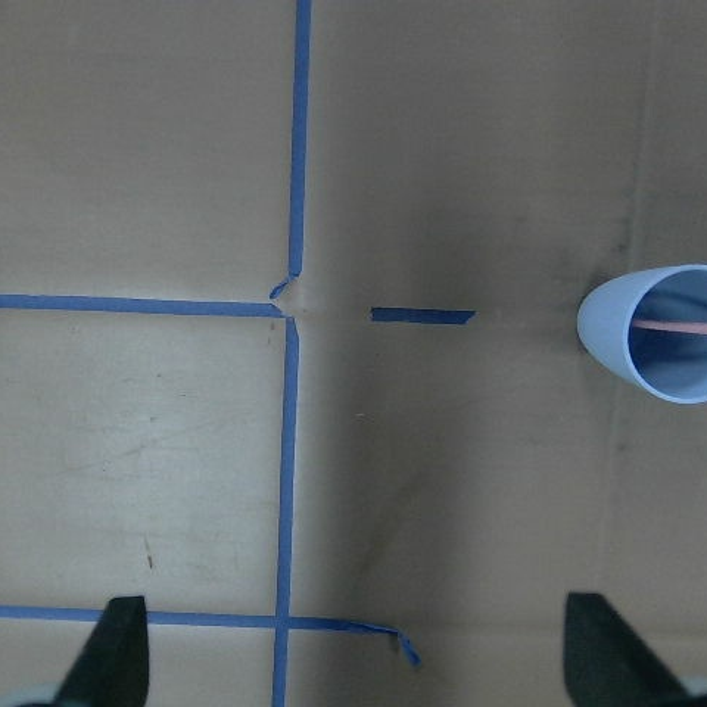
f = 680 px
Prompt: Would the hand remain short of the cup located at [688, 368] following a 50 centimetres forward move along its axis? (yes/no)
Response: no

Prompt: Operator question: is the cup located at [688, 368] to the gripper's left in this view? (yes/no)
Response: no

